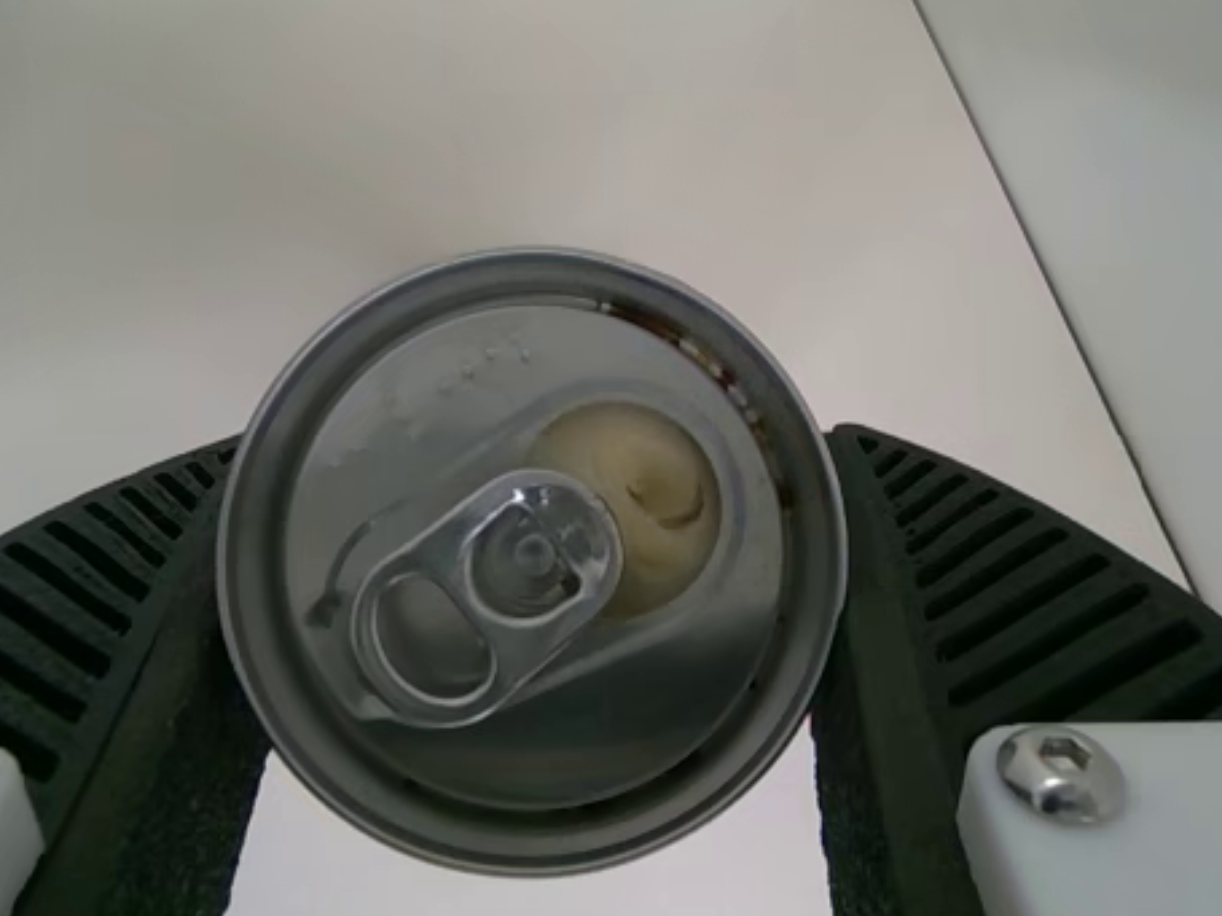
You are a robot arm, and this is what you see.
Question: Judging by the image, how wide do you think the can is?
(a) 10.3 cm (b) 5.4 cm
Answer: b

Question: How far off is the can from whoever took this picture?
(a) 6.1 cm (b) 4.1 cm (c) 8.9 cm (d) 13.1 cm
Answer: c

